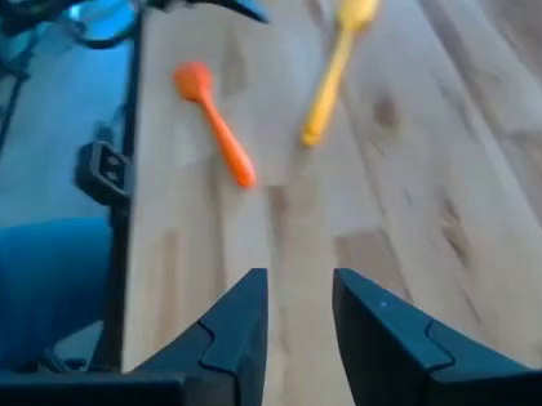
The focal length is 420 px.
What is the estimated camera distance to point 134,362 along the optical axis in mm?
318

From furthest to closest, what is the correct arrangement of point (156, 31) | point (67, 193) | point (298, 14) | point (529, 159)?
point (67, 193)
point (156, 31)
point (298, 14)
point (529, 159)

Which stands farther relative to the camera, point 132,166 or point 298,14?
point 298,14

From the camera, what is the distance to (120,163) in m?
0.41

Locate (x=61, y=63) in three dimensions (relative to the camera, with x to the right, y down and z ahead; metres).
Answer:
(-1.221, -0.810, 2.400)

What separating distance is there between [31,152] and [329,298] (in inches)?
84.75

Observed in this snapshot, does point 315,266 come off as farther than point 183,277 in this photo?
No

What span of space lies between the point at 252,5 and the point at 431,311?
304mm

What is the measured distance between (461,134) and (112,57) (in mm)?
2239

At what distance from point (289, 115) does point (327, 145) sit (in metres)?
0.06

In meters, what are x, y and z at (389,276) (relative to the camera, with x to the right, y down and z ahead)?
(0.080, 0.050, 0.283)

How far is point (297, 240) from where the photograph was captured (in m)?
0.32

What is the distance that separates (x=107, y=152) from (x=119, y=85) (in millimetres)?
1822

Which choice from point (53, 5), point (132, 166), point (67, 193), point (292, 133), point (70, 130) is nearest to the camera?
point (292, 133)

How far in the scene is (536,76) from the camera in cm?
32.0

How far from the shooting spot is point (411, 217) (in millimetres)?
299

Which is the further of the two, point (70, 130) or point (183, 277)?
point (70, 130)

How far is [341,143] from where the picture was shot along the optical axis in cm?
35.3

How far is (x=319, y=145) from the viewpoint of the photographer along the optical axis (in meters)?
0.36

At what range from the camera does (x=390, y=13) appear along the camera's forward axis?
41.2 centimetres

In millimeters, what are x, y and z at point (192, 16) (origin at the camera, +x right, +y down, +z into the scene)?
(-101, -242, 540)

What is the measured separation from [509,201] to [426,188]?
0.177ft

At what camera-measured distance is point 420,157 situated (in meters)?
0.32
